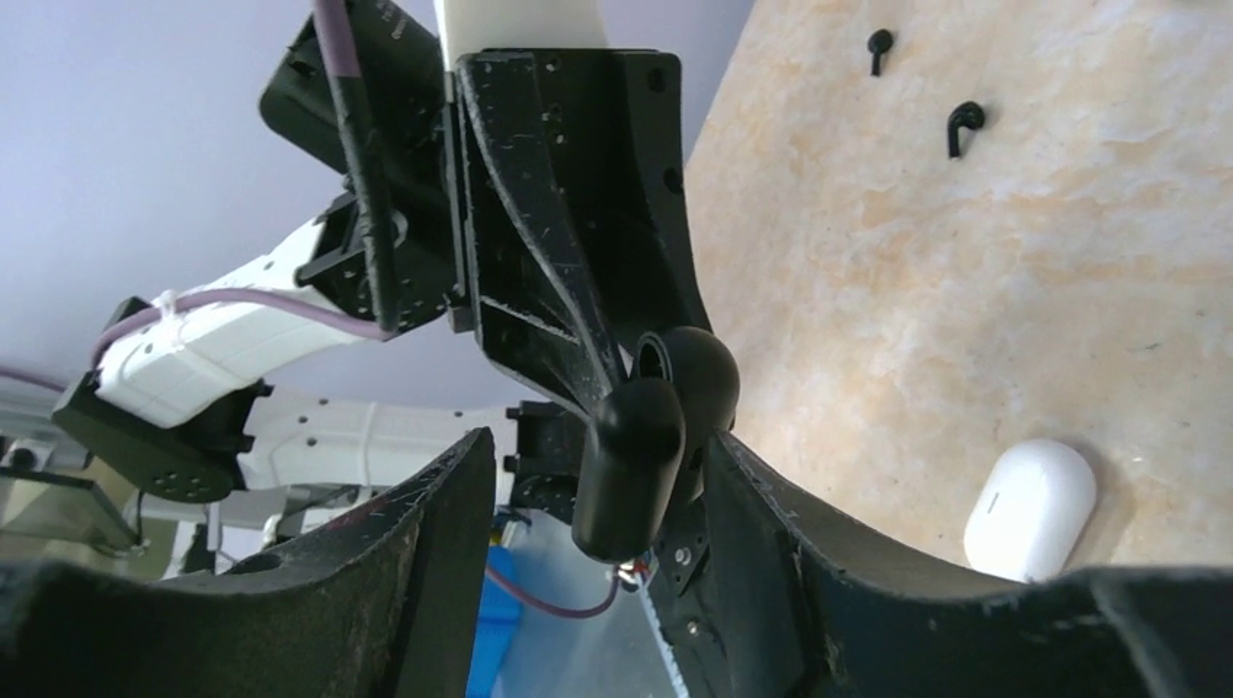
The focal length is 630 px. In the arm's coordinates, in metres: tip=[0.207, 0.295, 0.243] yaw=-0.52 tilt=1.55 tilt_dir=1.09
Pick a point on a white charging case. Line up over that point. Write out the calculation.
White charging case: at (1038, 495)
Going straight down, the gripper lands at: (600, 440)
Error right in the picture ≈ -0.012 m, after correcting for the viewing angle (in raw pixels, the point is right of the landing spot)
Error up in the picture ≈ 0.035 m, after correcting for the viewing angle (in raw pixels, the point is below the landing spot)
Picture right, in the arm's axes = (cos(yaw), sin(yaw)) = (cos(-0.52), sin(-0.52)) = (0.868, -0.497)
Picture up, in the arm's axes = (-sin(yaw), cos(yaw)) = (0.497, 0.868)
Move = error right × picture right + error up × picture up = -0.012 × (0.868, -0.497) + 0.035 × (0.497, 0.868) = (0.007, 0.036) m
Target = tip + move = (0.207, 0.295) + (0.007, 0.036) = (0.214, 0.331) m
Distance to move = √(0.007² + 0.036²) = 0.037 m
Lined up already (within 0.02 m)? 0.037 ≥ 0.02, so no
